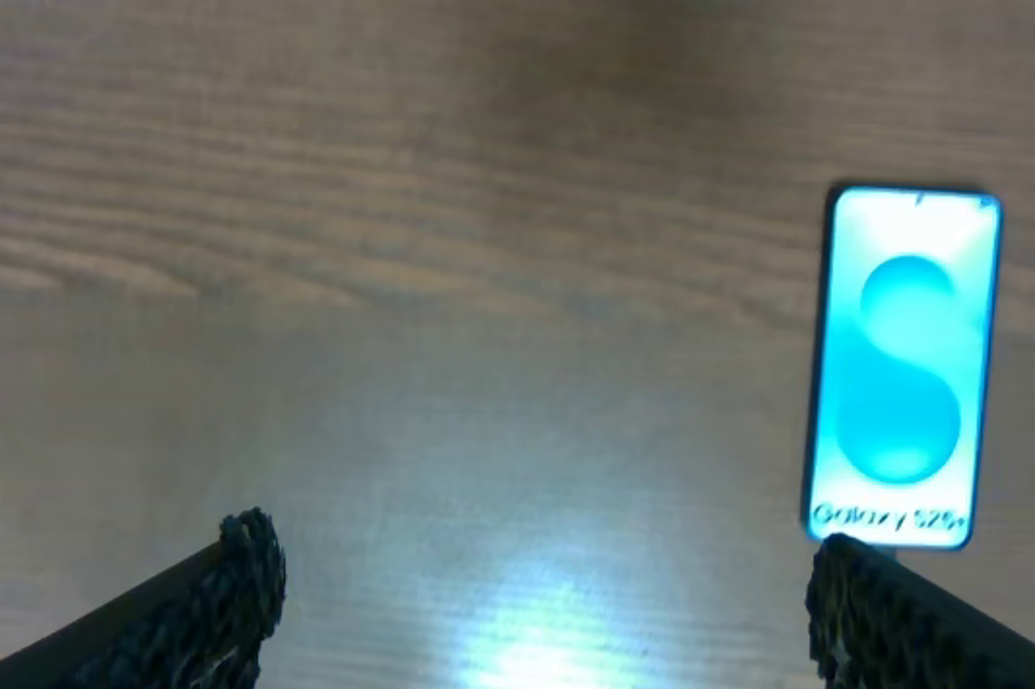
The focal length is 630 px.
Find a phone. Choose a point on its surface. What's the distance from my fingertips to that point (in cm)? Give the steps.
Where the fingertips would meet: pixel (539, 573), depth ≈ 9.5 cm
Phone: pixel (911, 249), depth ≈ 27.2 cm
Ahead = object depth − fingertip depth = 27.2 − 9.5 = 17.7 cm
Right of the fingertips ≈ 16.0 cm
Down from the fingertips ≈ -7.7 cm
Total distance = √(ahead² + right² + down²) = √(17.7² + 16.0² + (-7.7)²) = 25.1 cm
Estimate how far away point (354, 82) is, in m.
0.273
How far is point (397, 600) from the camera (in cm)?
28.4
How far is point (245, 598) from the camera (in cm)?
8.9
